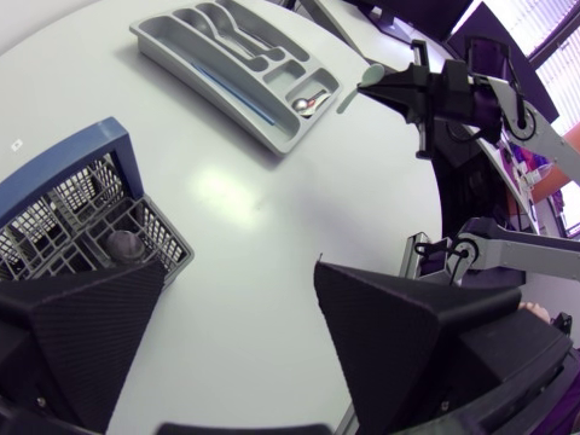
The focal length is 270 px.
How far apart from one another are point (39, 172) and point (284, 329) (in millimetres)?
317

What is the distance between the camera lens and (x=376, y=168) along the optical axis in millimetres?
532

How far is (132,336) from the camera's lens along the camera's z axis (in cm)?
7.3

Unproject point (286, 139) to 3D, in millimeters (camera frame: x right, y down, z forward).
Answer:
(-3, -129, 443)

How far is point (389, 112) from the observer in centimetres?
65.7

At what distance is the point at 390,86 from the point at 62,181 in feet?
1.120

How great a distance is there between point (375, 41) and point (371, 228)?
833 millimetres

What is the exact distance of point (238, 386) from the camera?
0.919ft

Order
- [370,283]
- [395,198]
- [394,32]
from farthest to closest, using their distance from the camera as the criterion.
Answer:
[394,32]
[395,198]
[370,283]

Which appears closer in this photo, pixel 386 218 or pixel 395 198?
pixel 386 218

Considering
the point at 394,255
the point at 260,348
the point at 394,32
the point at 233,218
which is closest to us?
the point at 260,348

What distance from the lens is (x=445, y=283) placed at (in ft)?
1.287

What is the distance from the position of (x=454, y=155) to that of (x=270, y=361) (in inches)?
97.70

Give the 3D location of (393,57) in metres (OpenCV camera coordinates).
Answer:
(0.433, -0.607, 0.891)

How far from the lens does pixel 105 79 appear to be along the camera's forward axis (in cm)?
32.9

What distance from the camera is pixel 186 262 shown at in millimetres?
192

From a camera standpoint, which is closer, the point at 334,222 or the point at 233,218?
the point at 233,218

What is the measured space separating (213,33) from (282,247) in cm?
42.7

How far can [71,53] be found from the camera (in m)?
0.310

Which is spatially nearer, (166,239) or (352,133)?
(166,239)

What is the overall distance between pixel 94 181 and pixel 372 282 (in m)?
0.205

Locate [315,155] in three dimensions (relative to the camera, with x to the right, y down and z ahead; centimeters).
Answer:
(4.6, -10.6, 46.4)

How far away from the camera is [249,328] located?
313 mm
